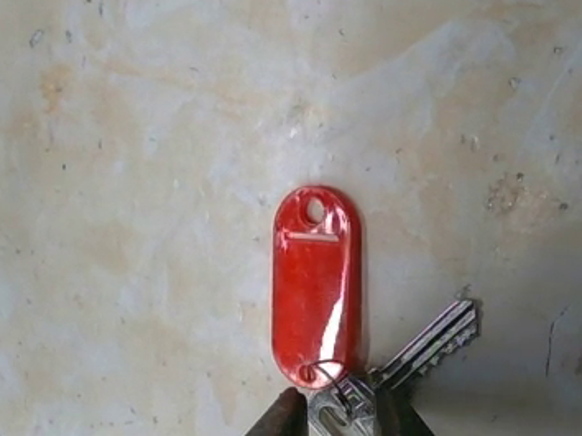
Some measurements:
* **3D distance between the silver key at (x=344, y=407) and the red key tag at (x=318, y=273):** 0.034 metres.
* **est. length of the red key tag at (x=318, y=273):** 0.049 metres.
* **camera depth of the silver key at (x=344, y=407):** 0.158 metres.
